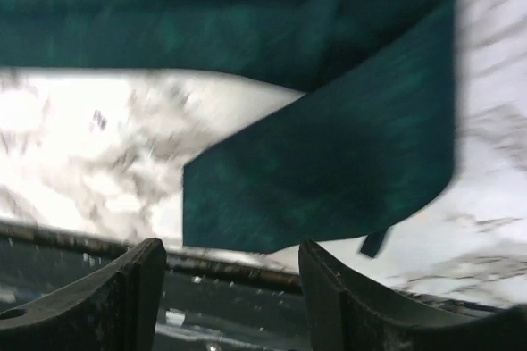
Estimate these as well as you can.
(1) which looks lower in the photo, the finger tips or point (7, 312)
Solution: Point (7, 312).
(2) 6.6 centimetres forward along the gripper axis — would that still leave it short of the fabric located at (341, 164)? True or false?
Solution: false
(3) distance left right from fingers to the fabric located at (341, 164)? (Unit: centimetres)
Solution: 5.1 centimetres to the right.
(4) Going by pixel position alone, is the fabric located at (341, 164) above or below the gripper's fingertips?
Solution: Above.
